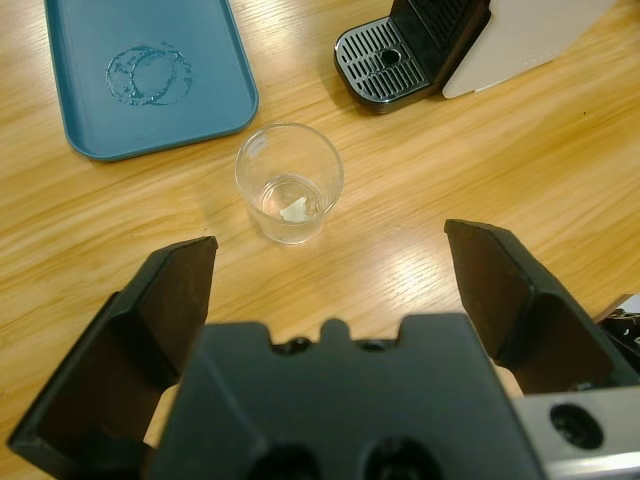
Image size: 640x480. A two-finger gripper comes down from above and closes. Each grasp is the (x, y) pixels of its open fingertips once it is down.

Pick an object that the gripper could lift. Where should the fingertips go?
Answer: [[318, 193], [349, 195]]

